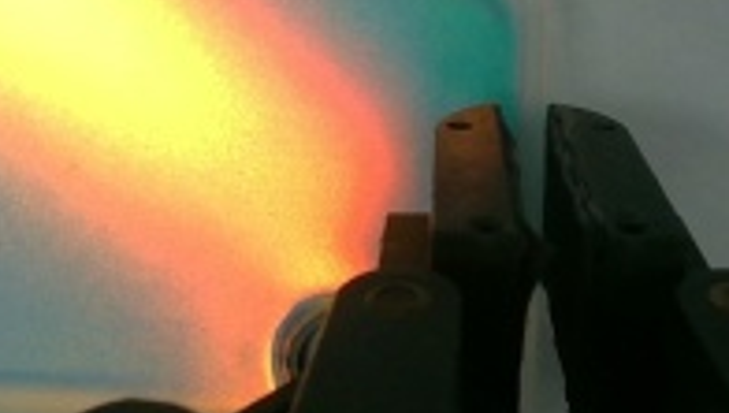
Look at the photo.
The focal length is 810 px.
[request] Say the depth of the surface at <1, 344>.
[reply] 5.4 inches
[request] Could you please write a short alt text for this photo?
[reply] Two dark gripper jaws beside a bright yellow and orange glow spreading over a pale surface.
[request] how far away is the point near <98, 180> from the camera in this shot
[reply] 5.0 inches
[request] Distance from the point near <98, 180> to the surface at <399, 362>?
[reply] 3.1 inches
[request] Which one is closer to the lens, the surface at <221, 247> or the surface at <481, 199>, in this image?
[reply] the surface at <481, 199>
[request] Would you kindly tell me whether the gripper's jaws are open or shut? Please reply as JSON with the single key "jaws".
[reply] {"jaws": "open"}
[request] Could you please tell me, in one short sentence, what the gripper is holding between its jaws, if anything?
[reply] Nothing can be seen held between the gripper's jaws.
